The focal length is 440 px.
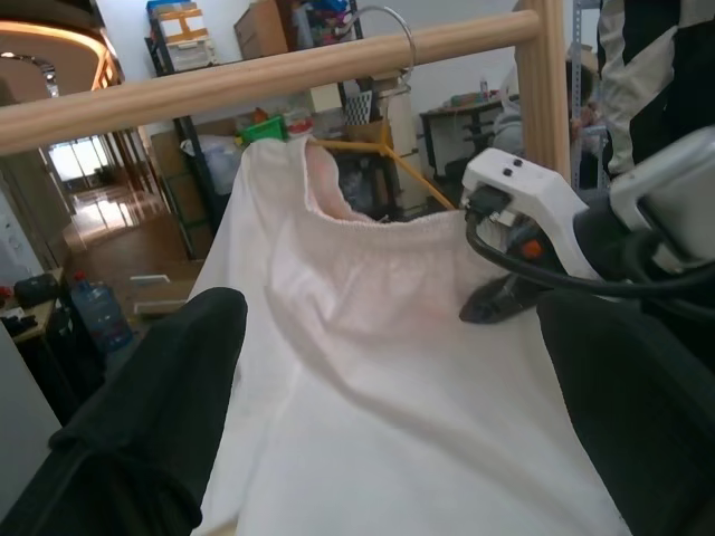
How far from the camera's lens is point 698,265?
0.21 m

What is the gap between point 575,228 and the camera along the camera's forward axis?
0.25 meters

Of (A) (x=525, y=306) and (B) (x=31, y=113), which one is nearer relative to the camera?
(A) (x=525, y=306)

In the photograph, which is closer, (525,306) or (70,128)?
(525,306)

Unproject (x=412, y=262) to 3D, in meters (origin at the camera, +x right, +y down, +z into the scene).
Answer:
(0.042, -0.006, 0.335)

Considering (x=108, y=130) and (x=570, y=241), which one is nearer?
(x=570, y=241)

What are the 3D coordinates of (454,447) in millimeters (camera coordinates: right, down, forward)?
(61, 113, 281)

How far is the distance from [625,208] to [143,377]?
0.23m

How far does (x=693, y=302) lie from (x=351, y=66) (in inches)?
14.33

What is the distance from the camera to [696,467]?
6.1 centimetres

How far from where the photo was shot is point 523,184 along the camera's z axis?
0.822 ft

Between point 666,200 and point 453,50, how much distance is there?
1.145 feet

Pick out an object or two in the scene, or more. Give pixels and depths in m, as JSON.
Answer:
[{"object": "wooden rail", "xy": [269, 84], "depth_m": 0.430}]

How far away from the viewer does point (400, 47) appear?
0.46 m

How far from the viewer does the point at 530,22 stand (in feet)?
1.64

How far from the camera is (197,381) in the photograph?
0.07 meters

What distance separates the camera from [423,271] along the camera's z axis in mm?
334

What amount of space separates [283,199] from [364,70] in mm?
176
